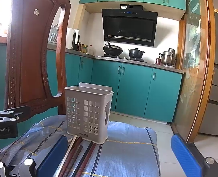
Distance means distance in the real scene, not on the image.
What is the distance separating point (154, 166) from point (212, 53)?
1174 millimetres

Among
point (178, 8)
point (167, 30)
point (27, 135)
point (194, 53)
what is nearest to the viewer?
point (27, 135)

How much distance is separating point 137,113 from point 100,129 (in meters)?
1.429

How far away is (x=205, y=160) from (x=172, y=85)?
1641 millimetres

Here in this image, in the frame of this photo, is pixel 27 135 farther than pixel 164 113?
No

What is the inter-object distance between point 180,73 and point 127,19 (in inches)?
46.72

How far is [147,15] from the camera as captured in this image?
1598 millimetres

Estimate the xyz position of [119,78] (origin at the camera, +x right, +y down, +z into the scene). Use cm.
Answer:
(13.8, -13.2, 170.1)

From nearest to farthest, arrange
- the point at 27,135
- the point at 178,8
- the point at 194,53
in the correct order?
the point at 27,135 < the point at 194,53 < the point at 178,8

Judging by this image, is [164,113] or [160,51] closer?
[164,113]

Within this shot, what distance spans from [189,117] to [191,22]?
4.249ft

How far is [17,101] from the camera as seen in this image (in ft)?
0.946

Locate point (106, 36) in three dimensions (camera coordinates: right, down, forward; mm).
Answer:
(-53, -954, 2109)

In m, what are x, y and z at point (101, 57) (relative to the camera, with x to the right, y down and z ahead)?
(-0.111, -0.445, 1.726)

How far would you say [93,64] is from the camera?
1782mm

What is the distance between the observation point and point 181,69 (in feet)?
5.385

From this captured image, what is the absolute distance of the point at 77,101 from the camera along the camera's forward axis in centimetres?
35.1

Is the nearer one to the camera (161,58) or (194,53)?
(194,53)

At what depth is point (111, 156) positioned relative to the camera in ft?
0.966

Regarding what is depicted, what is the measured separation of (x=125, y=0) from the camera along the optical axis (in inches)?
63.24

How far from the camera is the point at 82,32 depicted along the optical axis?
2.138 m

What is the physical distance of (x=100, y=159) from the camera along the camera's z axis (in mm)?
281

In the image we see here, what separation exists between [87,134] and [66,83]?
0.883 ft
